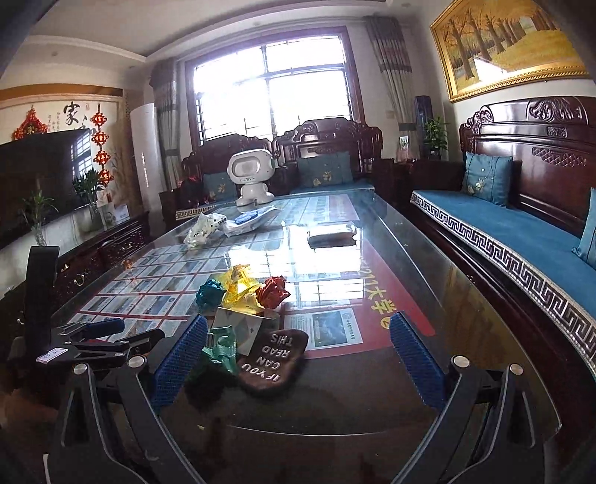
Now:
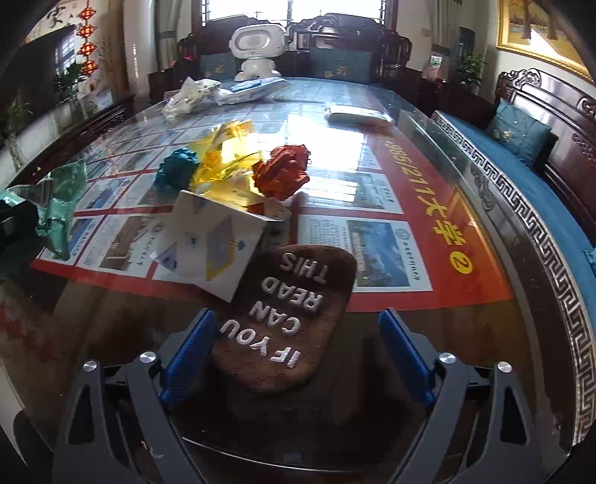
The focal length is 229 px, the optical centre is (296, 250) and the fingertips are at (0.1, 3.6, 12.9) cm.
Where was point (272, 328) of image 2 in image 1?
[267, 367]
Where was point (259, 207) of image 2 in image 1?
[261, 313]
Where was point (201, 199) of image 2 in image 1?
[229, 311]
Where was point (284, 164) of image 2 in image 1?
[272, 288]
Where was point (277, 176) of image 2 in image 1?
[268, 296]
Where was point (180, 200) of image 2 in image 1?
[218, 312]
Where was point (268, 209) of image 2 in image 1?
[266, 314]
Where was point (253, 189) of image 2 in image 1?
[257, 304]
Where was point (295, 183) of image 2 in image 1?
[279, 298]
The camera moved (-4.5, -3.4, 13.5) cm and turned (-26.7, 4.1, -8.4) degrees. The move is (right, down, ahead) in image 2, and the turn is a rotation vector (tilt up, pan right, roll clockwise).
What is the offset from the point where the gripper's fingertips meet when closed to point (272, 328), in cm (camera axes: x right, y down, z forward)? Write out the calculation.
Match in image 1: (267, 367)
Lens distortion: too large to triangulate
Depth by eye ~ 11.0 cm
Right of the camera ~ -1.2 cm
Down from the camera ~ 3.9 cm
From the fingertips = (right, down, depth) - fingertips = (-1.2, 3.9, 11.0) - (0.1, 3.6, 12.9) = (-1.3, 0.3, -1.9) cm
Between the fingers? yes
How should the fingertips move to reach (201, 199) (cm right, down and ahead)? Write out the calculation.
Match in image 1: (229, 311)
Lens distortion: small
Without the rotation = (229, 311) rotated by (26.7, -4.1, 8.4) degrees = (210, 191)
Parallax in x = 210 - 201 = 9 px, too small to triangulate
Depth by eye ~ 13.9 cm
Right of the camera ~ -6.3 cm
Down from the camera ~ -3.4 cm
From the fingertips = (right, down, depth) - fingertips = (-6.3, -3.4, 13.9) - (0.1, 3.6, 12.9) = (-6.4, -7.0, 1.0) cm
Between the fingers? no
